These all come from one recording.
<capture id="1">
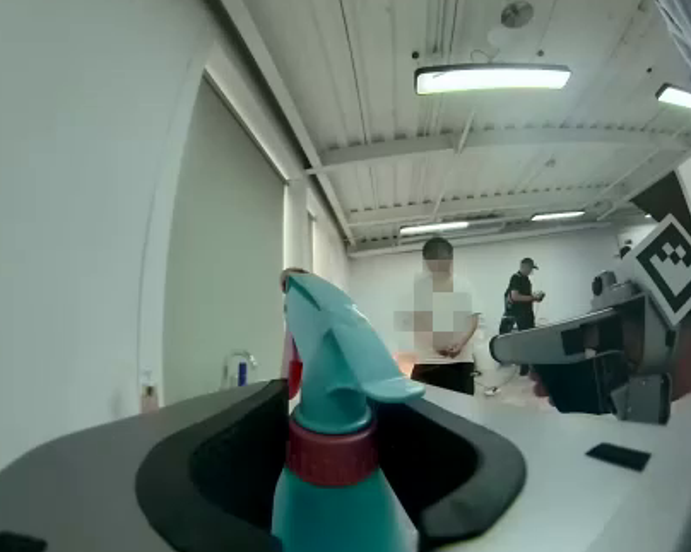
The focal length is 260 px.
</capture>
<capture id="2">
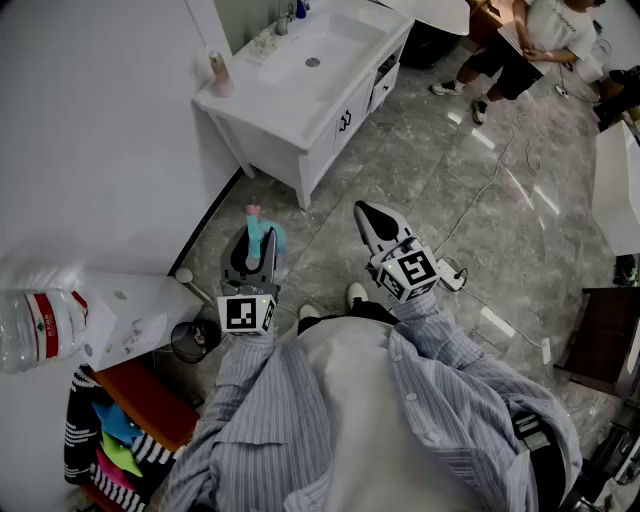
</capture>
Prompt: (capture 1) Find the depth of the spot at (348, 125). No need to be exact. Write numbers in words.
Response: Two hundred twenty-nine centimetres

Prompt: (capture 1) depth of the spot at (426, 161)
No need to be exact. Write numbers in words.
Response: Two hundred ninety-six centimetres

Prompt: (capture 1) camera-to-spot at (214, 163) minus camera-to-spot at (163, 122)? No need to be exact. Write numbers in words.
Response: Sixty-two centimetres

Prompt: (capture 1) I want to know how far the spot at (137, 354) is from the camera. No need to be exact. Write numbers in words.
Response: Sixty centimetres

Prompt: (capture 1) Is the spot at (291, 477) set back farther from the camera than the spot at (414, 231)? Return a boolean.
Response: False

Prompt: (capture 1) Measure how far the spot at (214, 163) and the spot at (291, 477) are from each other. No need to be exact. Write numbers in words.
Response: One hundred sixty-four centimetres

